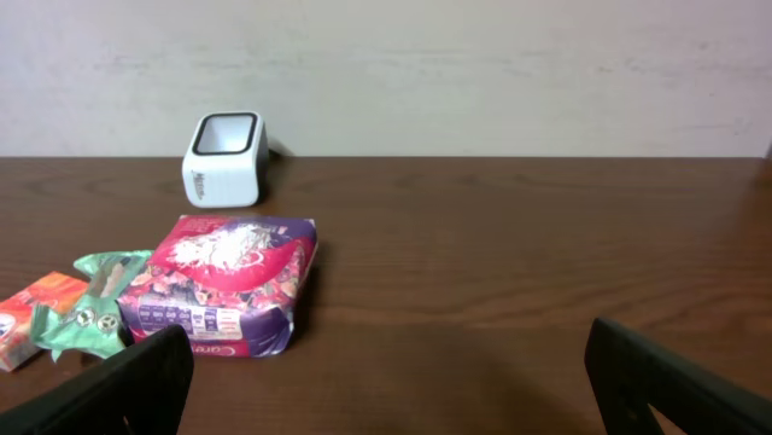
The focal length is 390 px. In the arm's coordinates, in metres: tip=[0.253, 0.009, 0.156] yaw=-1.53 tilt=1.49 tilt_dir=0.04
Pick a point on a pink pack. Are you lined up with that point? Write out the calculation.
Pink pack: at (218, 282)
Spot straight below the gripper: below the picture
Gap right in the picture: about -0.121 m
Gap up in the picture: about 0.153 m
Picture right, in the arm's axes = (cos(yaw), sin(yaw)) = (cos(-1.53), sin(-1.53)) = (0.041, -0.999)
Picture up, in the arm's axes = (-sin(yaw), cos(yaw)) = (0.999, 0.041)
Move = gap right * picture right + gap up * picture up = -0.121 * (0.041, -0.999) + 0.153 * (0.999, 0.041) = (0.148, 0.127) m
New position = tip + move = (0.253, 0.009) + (0.148, 0.127) = (0.401, 0.136) m
Distance to move = sqrt(0.148^2 + 0.127^2) = 0.195 m
Lined up (within 0.02 m)? 0.195 >= 0.02, so no
